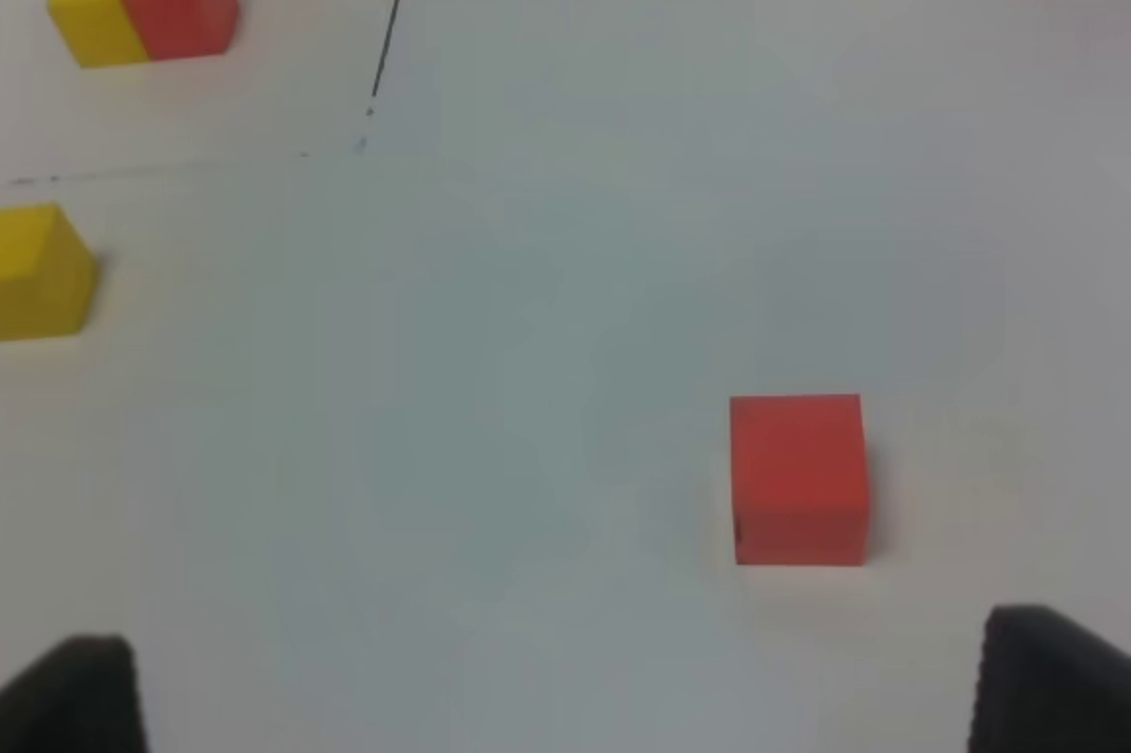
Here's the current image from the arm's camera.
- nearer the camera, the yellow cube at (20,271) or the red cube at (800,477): red cube
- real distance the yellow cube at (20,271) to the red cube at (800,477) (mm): 301
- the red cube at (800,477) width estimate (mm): 39
